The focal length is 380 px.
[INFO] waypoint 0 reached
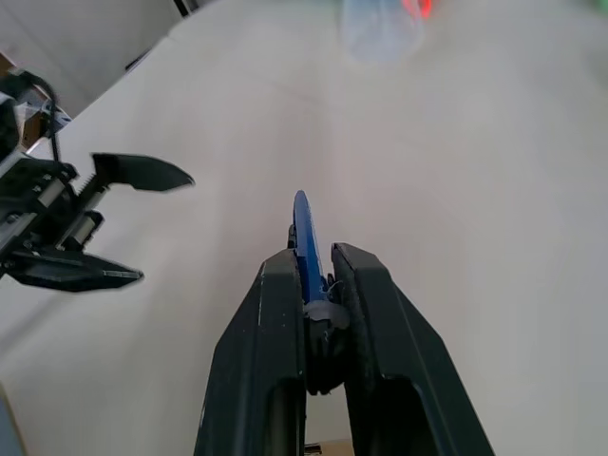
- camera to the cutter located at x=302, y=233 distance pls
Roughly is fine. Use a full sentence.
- Measured from the camera, the cutter located at x=302, y=233 is 10cm away.
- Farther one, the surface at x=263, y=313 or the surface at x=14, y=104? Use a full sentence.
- Between the surface at x=14, y=104 and the surface at x=263, y=313, the one that lies farther from the camera is the surface at x=14, y=104.
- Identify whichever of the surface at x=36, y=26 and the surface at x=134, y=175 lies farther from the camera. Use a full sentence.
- For the surface at x=36, y=26 versus the surface at x=134, y=175, the deeper object is the surface at x=36, y=26.
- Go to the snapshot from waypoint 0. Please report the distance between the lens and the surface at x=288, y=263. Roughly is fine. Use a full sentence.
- The distance between the lens and the surface at x=288, y=263 is 8cm.
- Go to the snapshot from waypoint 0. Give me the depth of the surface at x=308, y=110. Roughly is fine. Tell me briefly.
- The surface at x=308, y=110 appears at a camera distance of 39cm.
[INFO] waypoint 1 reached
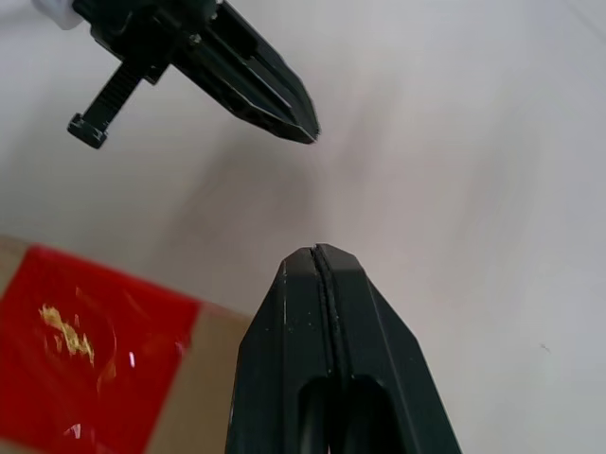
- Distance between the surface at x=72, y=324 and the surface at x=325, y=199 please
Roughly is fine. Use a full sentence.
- The straight-line distance between the surface at x=72, y=324 and the surface at x=325, y=199 is 13cm.
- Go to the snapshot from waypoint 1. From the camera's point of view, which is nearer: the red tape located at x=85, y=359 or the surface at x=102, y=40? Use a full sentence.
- Between the red tape located at x=85, y=359 and the surface at x=102, y=40, the one that comes first in depth is the red tape located at x=85, y=359.
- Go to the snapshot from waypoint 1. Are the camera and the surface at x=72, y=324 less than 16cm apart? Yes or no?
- Yes
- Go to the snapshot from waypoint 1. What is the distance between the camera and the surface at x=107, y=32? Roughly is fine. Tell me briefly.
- The camera is separated from the surface at x=107, y=32 by 13cm.
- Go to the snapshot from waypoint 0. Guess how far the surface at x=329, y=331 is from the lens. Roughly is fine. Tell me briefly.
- The surface at x=329, y=331 sits 7cm from the camera.
